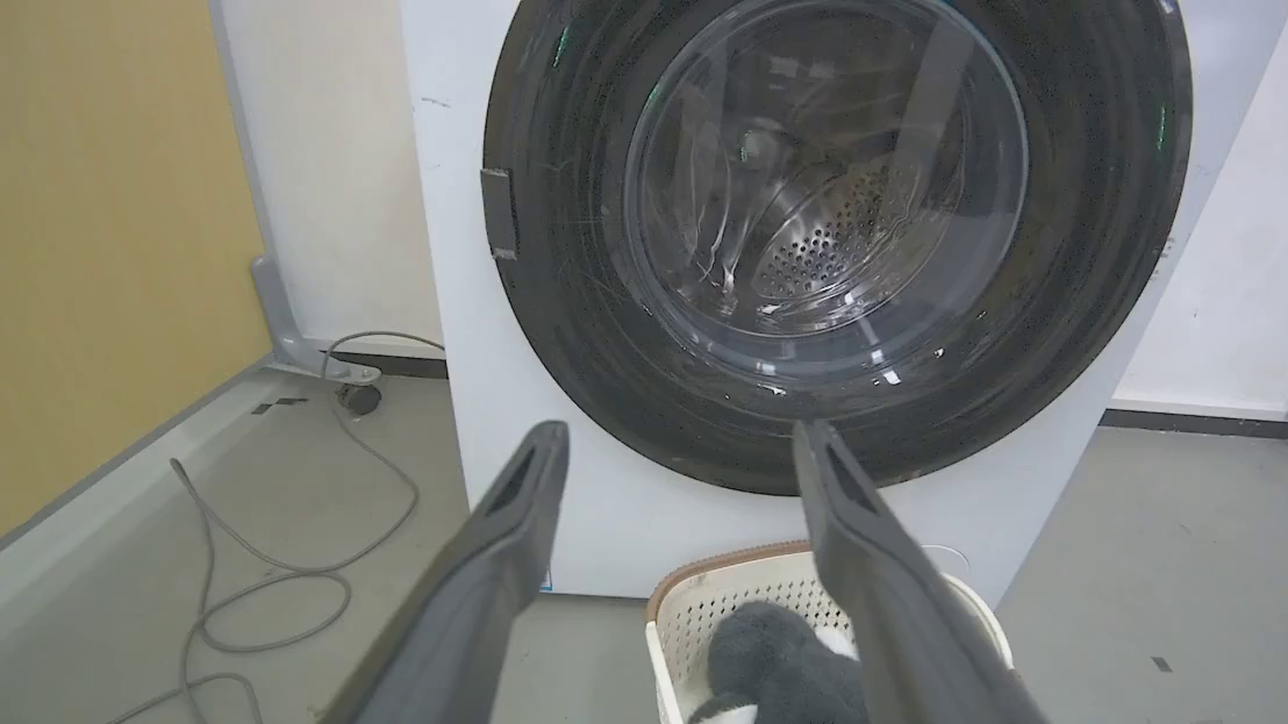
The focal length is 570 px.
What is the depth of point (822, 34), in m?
0.393
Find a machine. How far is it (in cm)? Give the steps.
Position in the image: (803, 210)
Edges: (439, 302), (1156, 302)
Apparent size = 1156 - 439 = 717 px
Physical size ~ 59.6 cm
Distance = focal length * physical size / apparent size = 570 * 59.6 / 717 = 47.4 cm
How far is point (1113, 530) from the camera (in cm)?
86.2
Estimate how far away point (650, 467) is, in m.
0.560
